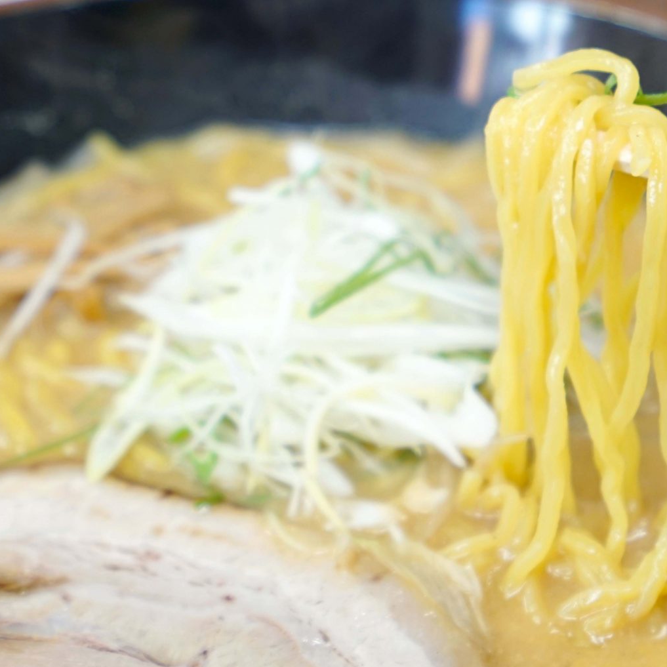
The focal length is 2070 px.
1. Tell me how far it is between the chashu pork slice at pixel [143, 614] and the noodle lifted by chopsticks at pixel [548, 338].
It's about 0.072 m.
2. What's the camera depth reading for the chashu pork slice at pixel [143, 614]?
Depth: 0.299 m.
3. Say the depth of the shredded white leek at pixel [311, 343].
Somewhere near 0.332 m.
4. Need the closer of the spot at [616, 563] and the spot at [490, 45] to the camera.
That would be the spot at [616, 563].
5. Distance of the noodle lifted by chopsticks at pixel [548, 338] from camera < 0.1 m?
No
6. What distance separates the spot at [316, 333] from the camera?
0.333 m, roughly.
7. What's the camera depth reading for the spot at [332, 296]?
About 0.337 m from the camera.
